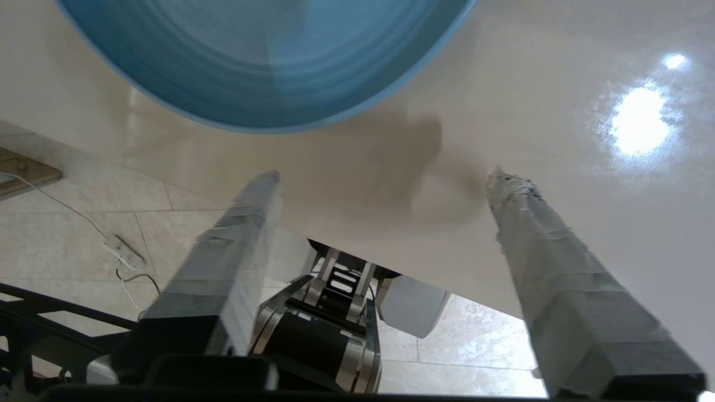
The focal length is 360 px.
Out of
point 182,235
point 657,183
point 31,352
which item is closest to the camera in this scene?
point 657,183

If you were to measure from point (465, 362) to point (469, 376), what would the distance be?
75mm

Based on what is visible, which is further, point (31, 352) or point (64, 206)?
point (64, 206)

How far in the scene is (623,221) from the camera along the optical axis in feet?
0.477

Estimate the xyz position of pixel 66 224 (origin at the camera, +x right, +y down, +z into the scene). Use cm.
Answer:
(-130.6, 10.0, 157.2)

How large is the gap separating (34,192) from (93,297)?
561 mm

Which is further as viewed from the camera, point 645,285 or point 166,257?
point 166,257

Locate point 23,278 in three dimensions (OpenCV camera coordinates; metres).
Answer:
(-1.712, 0.389, 1.799)

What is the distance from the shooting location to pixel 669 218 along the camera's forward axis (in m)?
0.139

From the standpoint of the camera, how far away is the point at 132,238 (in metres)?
1.547

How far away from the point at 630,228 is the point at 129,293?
6.496 ft

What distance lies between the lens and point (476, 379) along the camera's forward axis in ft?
4.533

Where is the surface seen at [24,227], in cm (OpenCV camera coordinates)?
(-155.4, 12.0, 164.0)

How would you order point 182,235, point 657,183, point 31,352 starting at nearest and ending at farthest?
point 657,183 → point 31,352 → point 182,235

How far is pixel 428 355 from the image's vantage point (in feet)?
4.548

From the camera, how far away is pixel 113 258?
1594mm

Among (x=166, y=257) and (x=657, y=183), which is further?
(x=166, y=257)

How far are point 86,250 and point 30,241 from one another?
1.050ft

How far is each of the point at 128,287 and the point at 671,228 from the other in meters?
1.974

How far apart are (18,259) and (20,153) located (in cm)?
61.7

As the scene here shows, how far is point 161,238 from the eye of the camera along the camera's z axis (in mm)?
1513

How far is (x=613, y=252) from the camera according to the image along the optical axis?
151 millimetres

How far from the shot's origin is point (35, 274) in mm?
1767
